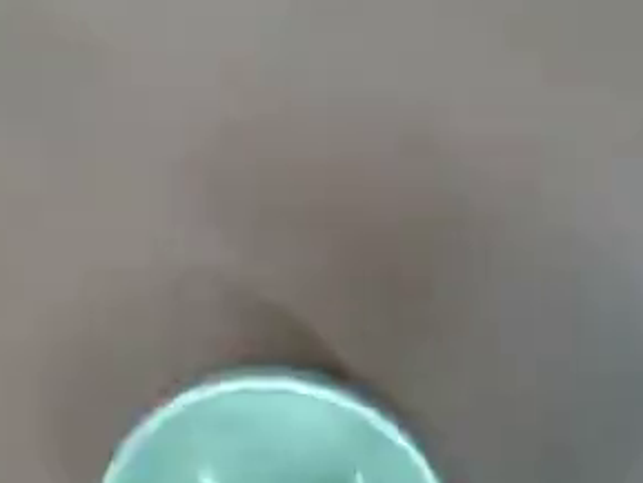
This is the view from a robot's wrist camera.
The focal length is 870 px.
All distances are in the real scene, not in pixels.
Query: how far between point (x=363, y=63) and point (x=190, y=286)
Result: 10.8 cm.
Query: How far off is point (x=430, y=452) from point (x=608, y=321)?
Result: 8.5 cm.
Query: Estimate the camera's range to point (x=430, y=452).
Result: 35.6 cm.
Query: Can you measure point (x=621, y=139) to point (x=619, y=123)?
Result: 0.6 cm.
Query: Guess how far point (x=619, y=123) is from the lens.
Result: 33.1 cm.
